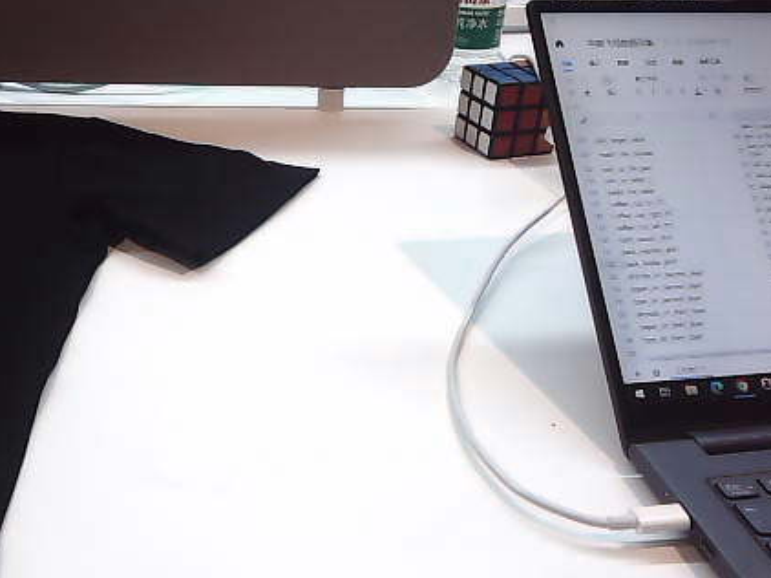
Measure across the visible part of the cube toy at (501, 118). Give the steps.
True size ≈ 7.1 cm
Edges: (497, 62), (504, 156)
Size in pixels = √((504 - 497)² + (156 - 62)²) = 94 px
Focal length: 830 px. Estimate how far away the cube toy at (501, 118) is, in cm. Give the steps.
Distance = focal length × true size / size in pixels = 830 × 7.1 / 94 = 62.7 cm
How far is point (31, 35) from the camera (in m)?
0.677
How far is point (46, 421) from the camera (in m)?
0.353
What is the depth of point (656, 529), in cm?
30.1
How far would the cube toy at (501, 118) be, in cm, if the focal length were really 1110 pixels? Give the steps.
Distance = focal length × true size / size in pixels = 1110 × 7.1 / 94 = 83.8 cm
